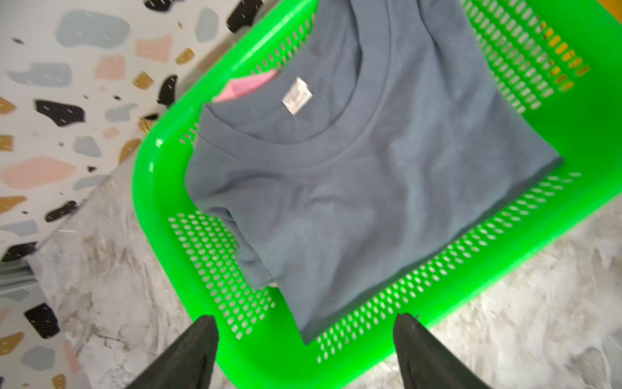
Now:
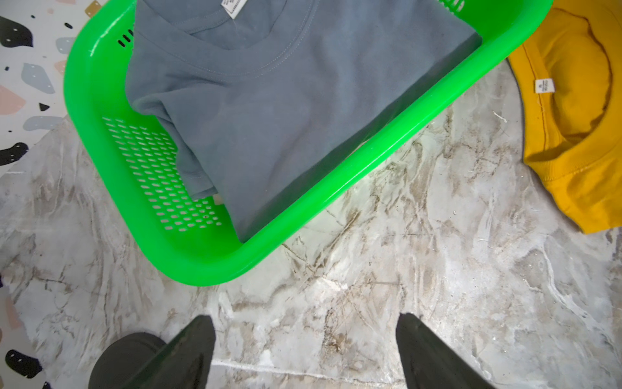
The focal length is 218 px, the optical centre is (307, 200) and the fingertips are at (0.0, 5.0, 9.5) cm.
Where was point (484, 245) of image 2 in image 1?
[539, 339]
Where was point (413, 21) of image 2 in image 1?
[487, 129]
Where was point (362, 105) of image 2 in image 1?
[434, 226]
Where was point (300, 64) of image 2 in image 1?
[362, 165]
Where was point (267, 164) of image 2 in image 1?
[329, 267]
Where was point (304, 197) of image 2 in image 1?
[380, 330]
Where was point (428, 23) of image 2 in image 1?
[505, 135]
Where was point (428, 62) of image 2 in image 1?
[505, 183]
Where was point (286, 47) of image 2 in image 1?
[347, 143]
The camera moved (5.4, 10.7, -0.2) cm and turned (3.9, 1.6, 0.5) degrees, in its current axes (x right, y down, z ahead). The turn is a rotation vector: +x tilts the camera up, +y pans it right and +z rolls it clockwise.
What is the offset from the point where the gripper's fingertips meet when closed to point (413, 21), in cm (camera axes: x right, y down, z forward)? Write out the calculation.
Match in image 1: (487, 129)
Lens distortion: small
Without the rotation = (487, 129) rotated by (-3.9, -1.6, -0.5) degrees = (473, 145)
Parallax in y = 145 - 21 = 124 px
Pixels from centre = 145 - 200 = -55 px
Depth = (focal length × move down - pixels from centre × move ahead) / parallax = (218 × 10.7 - (-55) × (-0.2)) / 124 = (2332.6 - 11) / 124 = 2321.6 / 124 = 18.7 cm
Right of the camera ≈ 9.1 cm
Down from the camera ≈ -14.4 cm
Offset = (right, down, depth) - fingertips = (9.1, -14.4, 18.7) - (0.0, 5.0, 9.5) = (9.1, -19.4, 9.2) cm
Between the fingers? no
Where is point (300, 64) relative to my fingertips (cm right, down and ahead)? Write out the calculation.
Match in image 1: (362, 165)
Lens distortion: small
Without the rotation = (362, 165) rotated by (-3.9, -1.6, -0.5) degrees = (355, 180)
Parallax in y = 180 - 64 = 116 px
Pixels from centre = 180 - 200 = -20 px
Depth = (focal length × move down - pixels from centre × move ahead) / parallax = (218 × 10.7 - (-20) × (-0.2)) / 116 = (2332.6 - 4) / 116 = 2328.6 / 116 = 20.1 cm
Right of the camera ≈ -0.6 cm
Down from the camera ≈ -11.8 cm
Offset = (right, down, depth) - fingertips = (-0.6, -11.8, 20.1) - (0.0, 5.0, 9.5) = (-0.6, -16.8, 10.6) cm
Between the fingers? no
